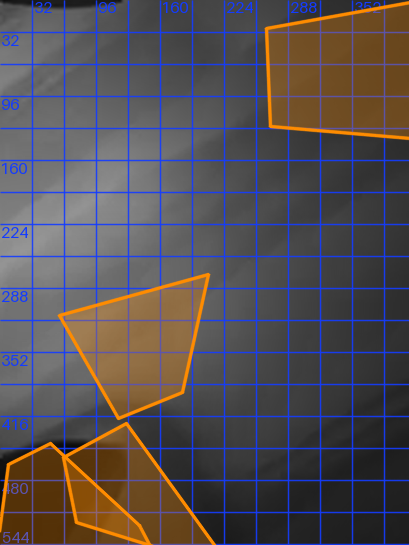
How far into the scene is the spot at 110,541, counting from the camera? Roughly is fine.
Roughly 10 in
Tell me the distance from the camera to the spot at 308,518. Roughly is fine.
Roughly 9 in
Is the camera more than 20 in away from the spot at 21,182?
No
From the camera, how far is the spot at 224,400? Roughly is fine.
Roughly 9 in
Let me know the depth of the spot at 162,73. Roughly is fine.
Roughly 9 in
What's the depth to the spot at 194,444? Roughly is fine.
Roughly 9 in
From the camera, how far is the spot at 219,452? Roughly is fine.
Roughly 9 in
